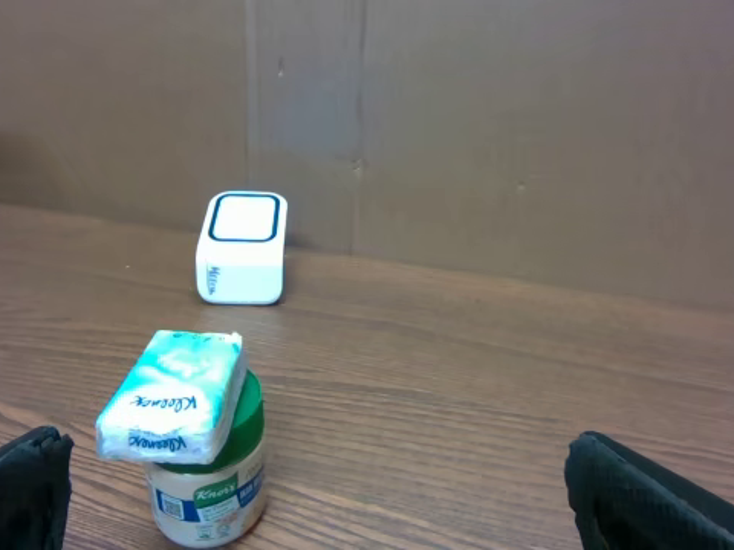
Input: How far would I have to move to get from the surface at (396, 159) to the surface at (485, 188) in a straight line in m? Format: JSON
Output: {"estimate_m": 0.110}
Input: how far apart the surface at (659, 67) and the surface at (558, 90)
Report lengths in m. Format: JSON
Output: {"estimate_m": 0.092}
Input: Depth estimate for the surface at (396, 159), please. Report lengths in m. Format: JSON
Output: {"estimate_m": 0.600}
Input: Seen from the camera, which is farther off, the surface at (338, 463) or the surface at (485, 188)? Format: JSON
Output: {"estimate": "surface at (485, 188)"}
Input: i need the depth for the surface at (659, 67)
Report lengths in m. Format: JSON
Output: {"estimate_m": 0.505}
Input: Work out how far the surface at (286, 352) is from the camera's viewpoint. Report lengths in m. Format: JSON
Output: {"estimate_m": 0.446}
